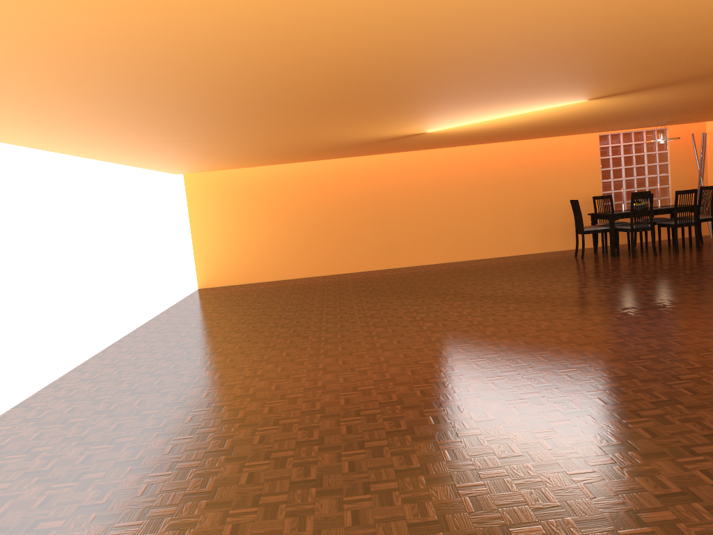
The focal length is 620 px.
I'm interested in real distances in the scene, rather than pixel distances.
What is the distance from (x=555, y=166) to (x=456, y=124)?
410 cm

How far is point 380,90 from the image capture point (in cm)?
365

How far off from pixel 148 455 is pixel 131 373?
5.78 feet

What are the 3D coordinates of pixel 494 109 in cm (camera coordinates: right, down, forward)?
(113, -130, 508)

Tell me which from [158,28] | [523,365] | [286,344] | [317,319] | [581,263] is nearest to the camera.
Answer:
[158,28]

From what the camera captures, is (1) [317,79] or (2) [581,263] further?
(2) [581,263]

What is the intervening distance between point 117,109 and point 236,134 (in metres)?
1.66

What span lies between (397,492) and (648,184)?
8.72 metres

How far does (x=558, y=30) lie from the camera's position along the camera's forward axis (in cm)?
263

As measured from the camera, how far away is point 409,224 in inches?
372

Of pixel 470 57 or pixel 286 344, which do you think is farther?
pixel 286 344

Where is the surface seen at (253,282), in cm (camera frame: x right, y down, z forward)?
(-157, 23, 945)

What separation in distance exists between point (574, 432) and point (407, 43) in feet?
5.92

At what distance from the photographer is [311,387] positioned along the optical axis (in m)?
3.72

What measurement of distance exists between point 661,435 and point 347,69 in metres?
2.14

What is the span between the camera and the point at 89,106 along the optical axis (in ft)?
10.6

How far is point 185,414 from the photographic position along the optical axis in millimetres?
3465

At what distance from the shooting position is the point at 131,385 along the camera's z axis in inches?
165

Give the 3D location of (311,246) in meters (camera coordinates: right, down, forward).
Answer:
(-0.69, -0.32, 9.42)

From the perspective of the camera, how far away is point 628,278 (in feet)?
21.2

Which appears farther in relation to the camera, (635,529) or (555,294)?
(555,294)

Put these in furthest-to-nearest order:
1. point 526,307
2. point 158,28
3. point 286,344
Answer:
point 526,307, point 286,344, point 158,28

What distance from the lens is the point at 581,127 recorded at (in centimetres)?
782
